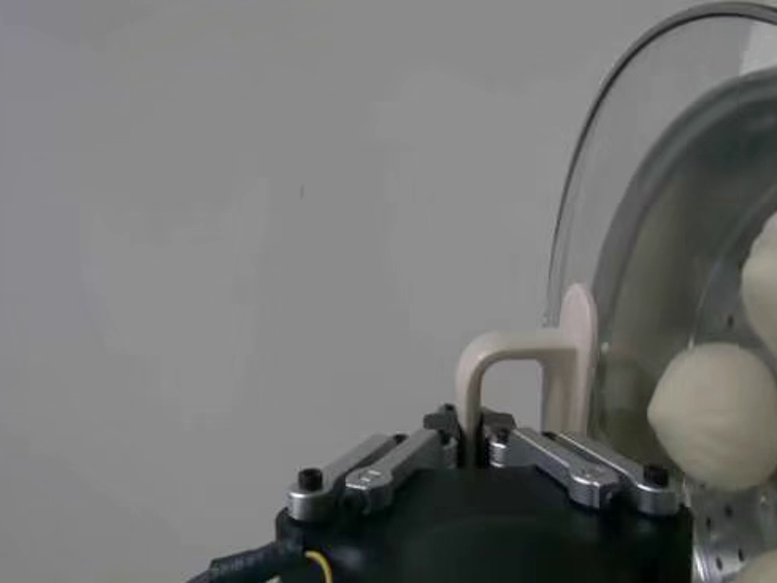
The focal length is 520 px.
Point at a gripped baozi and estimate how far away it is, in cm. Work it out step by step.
Pixel: (714, 414)
Edges: (695, 479), (746, 351)
Size in pixels = √((746 − 695)² + (479 − 351)²) = 138 px
Real size ≈ 7.2 cm
Depth = focal length × real size ÷ size in pixels = 520 × 7.2 ÷ 138 = 27.1 cm
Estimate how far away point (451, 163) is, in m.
0.517
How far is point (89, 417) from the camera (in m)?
0.560
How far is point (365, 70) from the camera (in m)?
0.511
